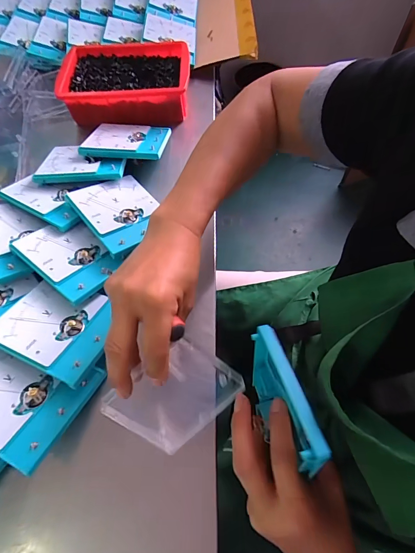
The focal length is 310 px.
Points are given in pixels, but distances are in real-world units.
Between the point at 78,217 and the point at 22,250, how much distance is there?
2.77 inches

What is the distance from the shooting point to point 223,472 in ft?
1.74

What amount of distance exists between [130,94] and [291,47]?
4.195ft

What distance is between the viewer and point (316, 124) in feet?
0.90

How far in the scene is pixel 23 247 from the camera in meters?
0.36

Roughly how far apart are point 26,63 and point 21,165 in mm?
211

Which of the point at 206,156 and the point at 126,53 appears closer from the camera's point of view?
the point at 206,156

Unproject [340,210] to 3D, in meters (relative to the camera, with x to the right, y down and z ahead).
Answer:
(0.568, -0.286, 1.279)

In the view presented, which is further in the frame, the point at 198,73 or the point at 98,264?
the point at 198,73

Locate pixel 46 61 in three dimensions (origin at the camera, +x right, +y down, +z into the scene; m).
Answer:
(-0.282, -0.379, 0.519)

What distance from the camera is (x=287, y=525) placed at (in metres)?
0.23

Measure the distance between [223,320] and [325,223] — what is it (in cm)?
90.4

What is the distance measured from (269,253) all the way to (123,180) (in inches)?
35.67

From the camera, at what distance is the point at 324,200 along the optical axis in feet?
4.21

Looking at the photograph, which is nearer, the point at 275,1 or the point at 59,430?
the point at 59,430

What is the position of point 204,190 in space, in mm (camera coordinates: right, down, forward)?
(-2, -84, 290)

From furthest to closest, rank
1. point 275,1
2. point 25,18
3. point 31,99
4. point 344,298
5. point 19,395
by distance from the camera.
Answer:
point 275,1
point 25,18
point 31,99
point 19,395
point 344,298

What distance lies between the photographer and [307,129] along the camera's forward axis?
0.915ft

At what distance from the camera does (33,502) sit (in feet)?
0.98

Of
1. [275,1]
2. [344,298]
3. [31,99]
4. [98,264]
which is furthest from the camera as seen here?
[275,1]

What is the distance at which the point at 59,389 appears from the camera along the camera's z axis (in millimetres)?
317

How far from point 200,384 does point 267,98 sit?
29.7 cm

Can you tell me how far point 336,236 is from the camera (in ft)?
4.03
